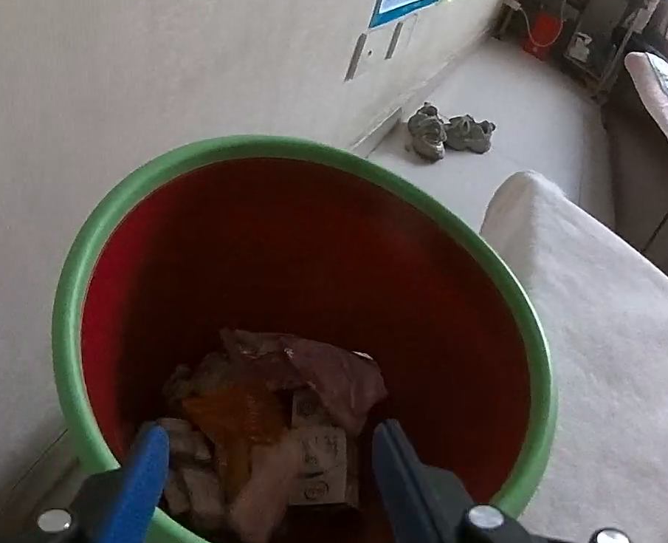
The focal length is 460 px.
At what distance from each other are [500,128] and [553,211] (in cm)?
119.3

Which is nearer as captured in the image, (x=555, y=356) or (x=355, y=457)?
(x=555, y=356)

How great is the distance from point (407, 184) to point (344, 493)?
0.235 metres

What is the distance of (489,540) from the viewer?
6.6cm

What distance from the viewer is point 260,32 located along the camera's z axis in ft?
1.321

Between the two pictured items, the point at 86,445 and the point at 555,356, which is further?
the point at 555,356

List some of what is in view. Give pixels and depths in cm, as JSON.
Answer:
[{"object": "white-covered table", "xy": [638, 370], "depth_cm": 28.3}]

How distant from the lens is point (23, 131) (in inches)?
8.86

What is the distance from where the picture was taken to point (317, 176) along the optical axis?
27.9cm

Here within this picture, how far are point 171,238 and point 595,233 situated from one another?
350 millimetres

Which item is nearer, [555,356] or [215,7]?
[555,356]

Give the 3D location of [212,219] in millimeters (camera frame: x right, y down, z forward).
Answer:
(-74, -33, 273)

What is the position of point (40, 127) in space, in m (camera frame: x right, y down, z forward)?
(-0.181, -0.098, 0.235)

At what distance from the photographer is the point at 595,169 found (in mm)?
1496

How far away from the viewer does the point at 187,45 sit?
0.321m

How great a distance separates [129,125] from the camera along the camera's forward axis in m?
0.316

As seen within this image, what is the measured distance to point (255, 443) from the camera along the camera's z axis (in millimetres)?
339

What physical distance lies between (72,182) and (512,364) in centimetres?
31.7
